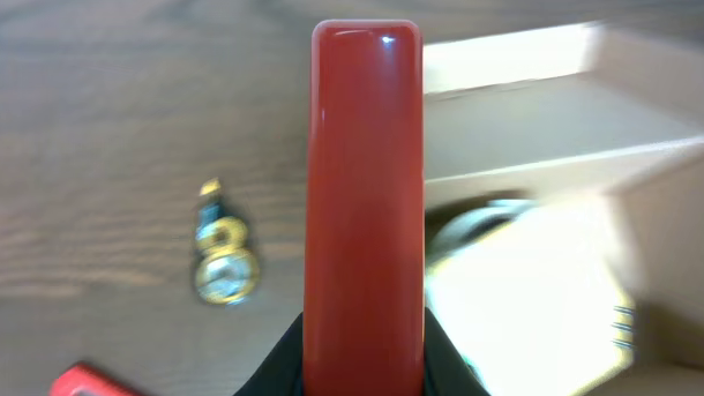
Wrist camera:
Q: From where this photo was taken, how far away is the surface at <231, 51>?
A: about 33.9 cm
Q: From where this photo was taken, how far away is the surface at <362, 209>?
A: about 6.3 cm
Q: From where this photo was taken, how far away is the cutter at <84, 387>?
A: about 25.7 cm
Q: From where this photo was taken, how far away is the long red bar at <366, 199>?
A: about 6.4 cm
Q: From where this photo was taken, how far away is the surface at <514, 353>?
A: about 18.2 cm
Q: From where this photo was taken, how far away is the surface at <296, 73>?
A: about 33.2 cm
